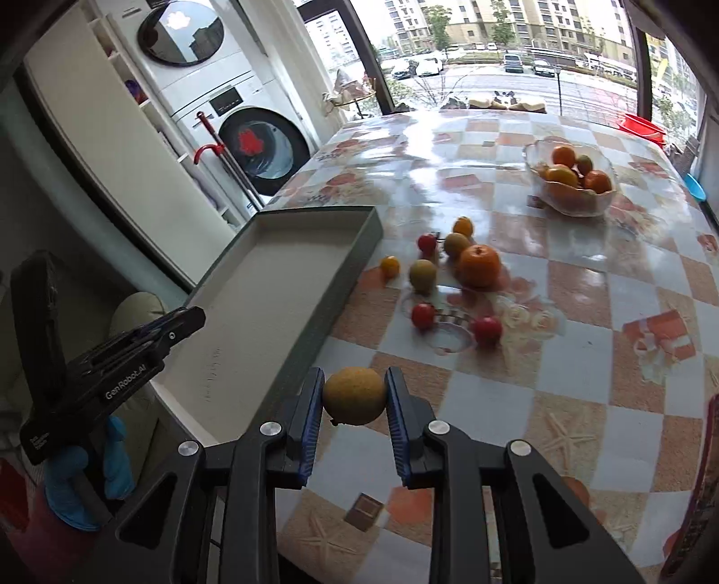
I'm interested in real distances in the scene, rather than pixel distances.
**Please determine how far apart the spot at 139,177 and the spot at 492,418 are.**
101.6 cm

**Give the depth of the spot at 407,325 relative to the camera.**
23.3 cm

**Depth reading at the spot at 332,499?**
16.5 cm

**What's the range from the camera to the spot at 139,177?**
60.6 cm

